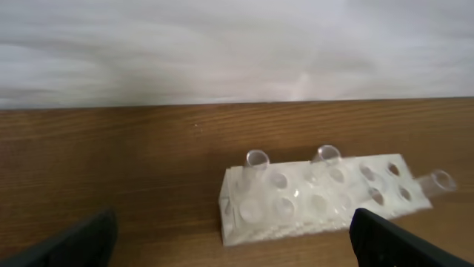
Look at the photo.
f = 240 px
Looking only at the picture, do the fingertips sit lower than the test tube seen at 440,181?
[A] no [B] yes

B

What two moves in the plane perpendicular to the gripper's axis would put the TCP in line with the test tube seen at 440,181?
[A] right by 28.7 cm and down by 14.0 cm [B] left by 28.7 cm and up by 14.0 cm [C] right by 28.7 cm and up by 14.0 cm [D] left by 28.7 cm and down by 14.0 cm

A

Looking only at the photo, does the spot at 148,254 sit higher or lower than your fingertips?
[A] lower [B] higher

A

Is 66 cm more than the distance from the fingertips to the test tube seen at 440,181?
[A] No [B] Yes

B

